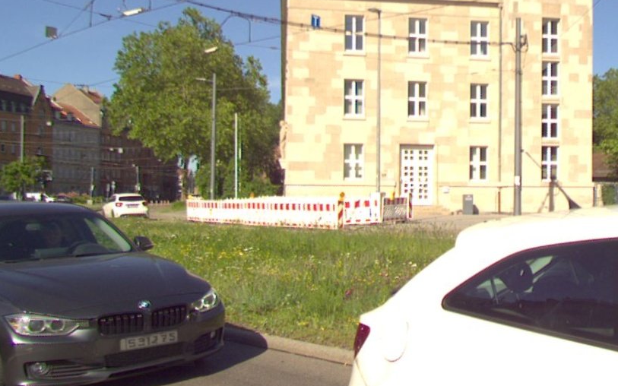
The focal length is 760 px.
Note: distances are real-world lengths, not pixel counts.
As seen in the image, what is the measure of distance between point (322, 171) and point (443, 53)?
31.1 ft

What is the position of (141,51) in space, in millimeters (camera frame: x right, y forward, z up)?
(-14763, 70757, 12421)

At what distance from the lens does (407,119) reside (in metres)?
42.3

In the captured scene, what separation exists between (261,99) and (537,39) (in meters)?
33.7

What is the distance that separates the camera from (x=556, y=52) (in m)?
41.3

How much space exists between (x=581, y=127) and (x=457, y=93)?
7.20 m

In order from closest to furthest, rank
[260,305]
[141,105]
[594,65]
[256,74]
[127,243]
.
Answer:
[127,243], [260,305], [594,65], [141,105], [256,74]

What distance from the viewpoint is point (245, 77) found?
70695 mm

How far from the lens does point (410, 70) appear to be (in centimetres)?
4224

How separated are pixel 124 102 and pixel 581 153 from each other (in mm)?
37710

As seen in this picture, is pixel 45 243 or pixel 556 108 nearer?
pixel 45 243

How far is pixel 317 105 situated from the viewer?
42.1m

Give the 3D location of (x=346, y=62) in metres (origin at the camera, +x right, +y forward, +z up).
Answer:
(2.12, 42.15, 7.03)

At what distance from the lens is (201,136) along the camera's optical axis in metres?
65.5

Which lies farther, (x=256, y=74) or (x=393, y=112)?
(x=256, y=74)

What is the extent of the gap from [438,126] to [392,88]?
11.0ft

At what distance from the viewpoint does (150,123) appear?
6237 centimetres

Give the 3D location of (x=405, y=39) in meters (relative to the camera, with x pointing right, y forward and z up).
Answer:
(5.47, 42.29, 8.41)

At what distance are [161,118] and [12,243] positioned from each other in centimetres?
5640

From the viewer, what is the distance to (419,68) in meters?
42.3

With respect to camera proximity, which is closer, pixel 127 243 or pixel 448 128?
pixel 127 243

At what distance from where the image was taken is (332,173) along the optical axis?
42083 millimetres

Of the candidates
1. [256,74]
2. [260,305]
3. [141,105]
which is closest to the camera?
[260,305]
